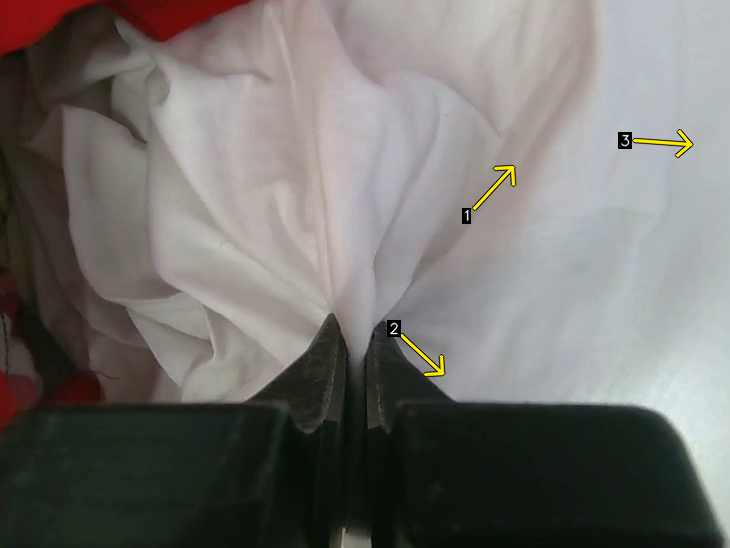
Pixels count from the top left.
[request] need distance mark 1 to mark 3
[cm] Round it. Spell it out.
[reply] five centimetres
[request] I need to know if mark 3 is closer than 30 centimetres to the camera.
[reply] yes
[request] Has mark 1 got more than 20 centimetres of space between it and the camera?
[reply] no
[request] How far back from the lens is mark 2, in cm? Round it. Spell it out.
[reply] fifteen centimetres
